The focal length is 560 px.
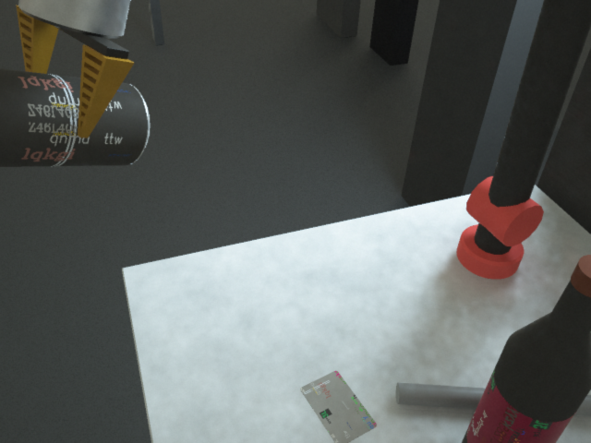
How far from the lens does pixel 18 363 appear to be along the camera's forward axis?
163.9 cm

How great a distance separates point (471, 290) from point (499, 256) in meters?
0.065

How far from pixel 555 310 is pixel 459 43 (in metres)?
1.466

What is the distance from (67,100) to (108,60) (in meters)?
0.058

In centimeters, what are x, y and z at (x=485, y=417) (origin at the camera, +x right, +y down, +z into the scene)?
(18.3, 18.9, 54.0)

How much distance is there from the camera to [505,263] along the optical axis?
0.805m

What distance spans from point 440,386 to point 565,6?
43.8 cm

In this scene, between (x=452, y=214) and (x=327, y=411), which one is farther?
(x=452, y=214)

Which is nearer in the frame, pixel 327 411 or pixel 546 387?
pixel 546 387

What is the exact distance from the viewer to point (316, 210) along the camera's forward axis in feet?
7.292

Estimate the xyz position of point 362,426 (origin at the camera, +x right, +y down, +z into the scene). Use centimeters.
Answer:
(7.6, 23.5, 63.9)

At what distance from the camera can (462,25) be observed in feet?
5.618

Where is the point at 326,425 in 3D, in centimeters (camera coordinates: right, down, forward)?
(3.5, 23.3, 63.9)

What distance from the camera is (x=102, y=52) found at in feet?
1.156

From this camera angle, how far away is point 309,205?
224.8cm

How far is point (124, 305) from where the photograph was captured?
1817 mm

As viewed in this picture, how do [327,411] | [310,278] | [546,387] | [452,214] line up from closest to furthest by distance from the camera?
[546,387]
[327,411]
[310,278]
[452,214]

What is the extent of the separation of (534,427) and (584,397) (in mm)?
52

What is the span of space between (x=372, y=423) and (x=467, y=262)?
30.3 cm

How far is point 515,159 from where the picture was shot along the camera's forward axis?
71.2 cm

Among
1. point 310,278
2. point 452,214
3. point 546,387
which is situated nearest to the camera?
point 546,387

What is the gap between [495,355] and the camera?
2.367 feet

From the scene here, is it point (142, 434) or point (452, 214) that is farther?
point (142, 434)
